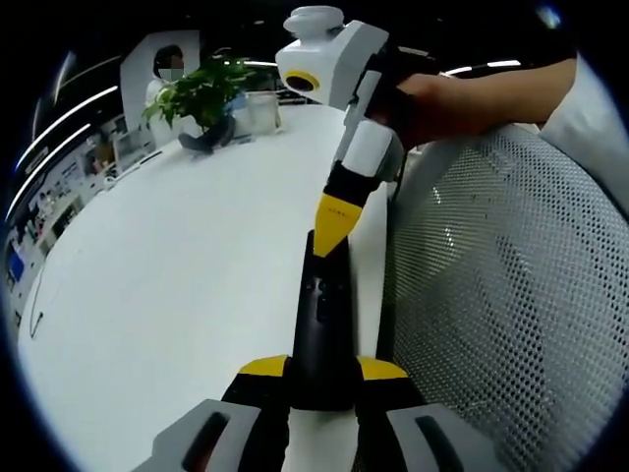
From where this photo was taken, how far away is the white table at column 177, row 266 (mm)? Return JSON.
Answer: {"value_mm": 181}
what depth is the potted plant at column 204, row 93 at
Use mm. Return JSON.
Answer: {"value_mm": 391}
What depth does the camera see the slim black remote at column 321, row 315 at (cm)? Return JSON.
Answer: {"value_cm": 12.1}
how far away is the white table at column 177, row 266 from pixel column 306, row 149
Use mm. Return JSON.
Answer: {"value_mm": 337}
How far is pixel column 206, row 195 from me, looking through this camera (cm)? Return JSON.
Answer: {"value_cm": 28.3}
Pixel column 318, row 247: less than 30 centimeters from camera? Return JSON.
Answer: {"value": true}
